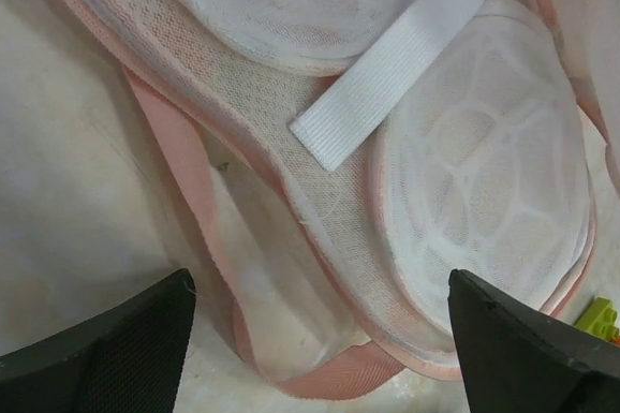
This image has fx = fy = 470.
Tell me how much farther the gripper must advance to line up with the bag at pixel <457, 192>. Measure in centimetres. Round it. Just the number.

6

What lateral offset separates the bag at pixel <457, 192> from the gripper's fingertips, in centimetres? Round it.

right: 6

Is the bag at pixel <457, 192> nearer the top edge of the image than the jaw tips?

yes

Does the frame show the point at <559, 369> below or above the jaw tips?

below

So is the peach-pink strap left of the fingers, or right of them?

right

